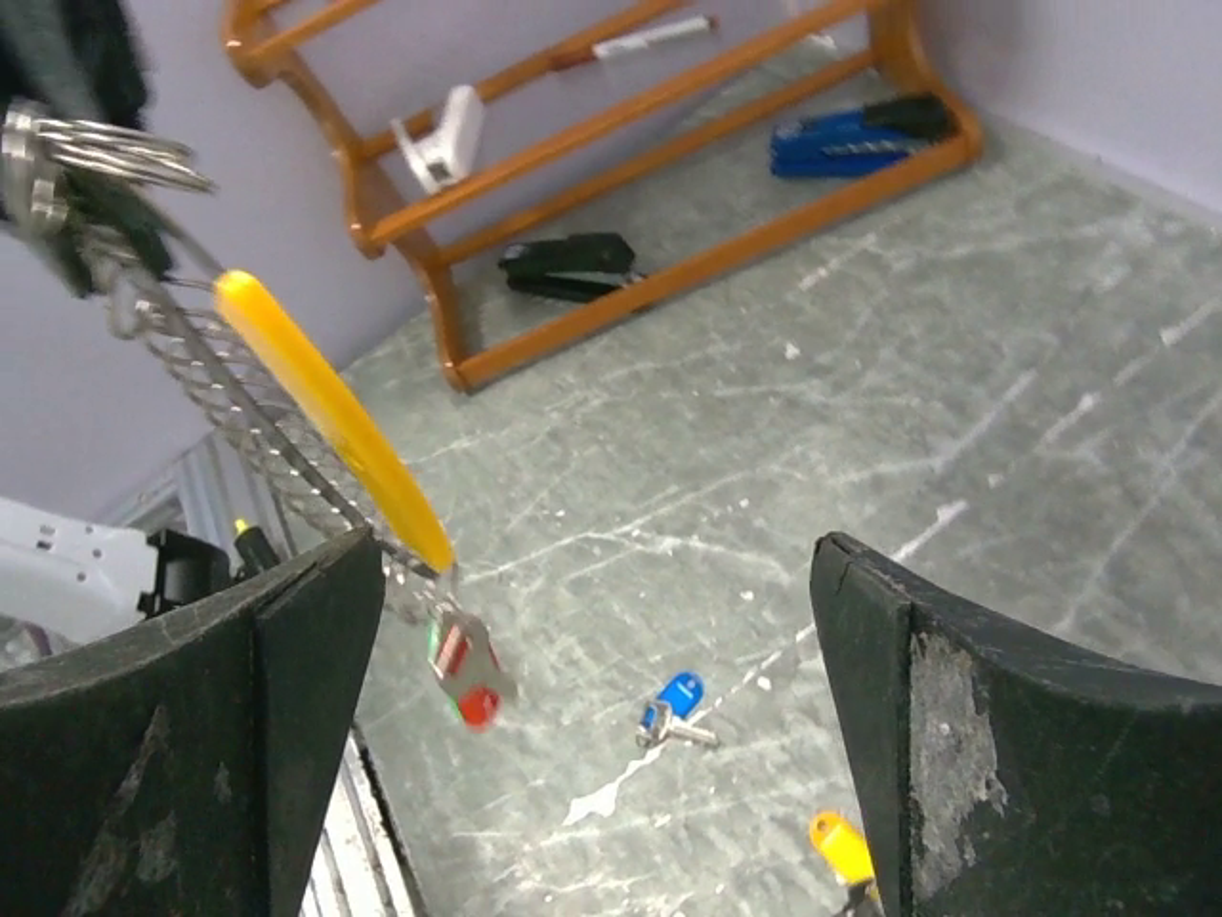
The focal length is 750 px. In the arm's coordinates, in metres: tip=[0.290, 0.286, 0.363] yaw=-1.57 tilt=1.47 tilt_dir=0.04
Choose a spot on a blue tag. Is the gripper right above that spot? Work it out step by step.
Blue tag: pixel (684, 688)
Where the gripper would land: (821, 801)
Error right in the image ≈ -0.078 m
Error up in the image ≈ 0.071 m
Image right, in the arm's axes = (cos(yaw), sin(yaw)) = (cos(-1.57), sin(-1.57)) = (0.001, -1.000)
Image up, in the arm's axes = (-sin(yaw), cos(yaw)) = (1.000, 0.001)
Move = error right * image right + error up * image up = -0.078 * (0.001, -1.000) + 0.071 * (1.000, 0.001) = (0.071, 0.078) m
New position = tip + move = (0.290, 0.286) + (0.071, 0.078) = (0.361, 0.364) m
Length of the move = sqrt(0.071^2 + 0.078^2) = 0.105 m
Lined up (within 0.02 m)? 0.105 >= 0.02, so no
